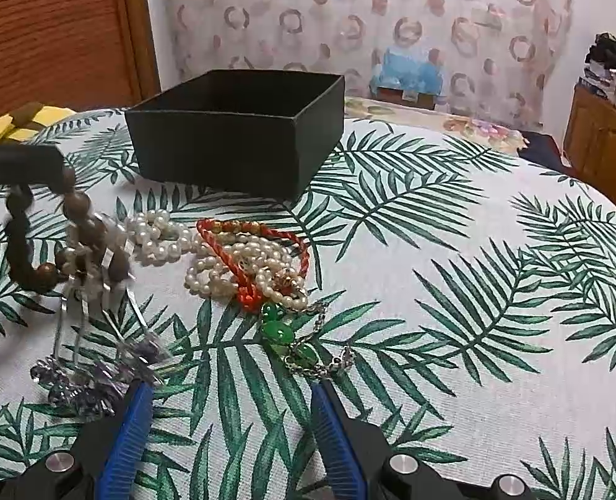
estimated depth of the spot at (166,3) (m): 1.867
the spot at (260,342) vs the spot at (273,406) farther: spot at (260,342)
sensor-to-spot at (33,114) distance (m): 0.621
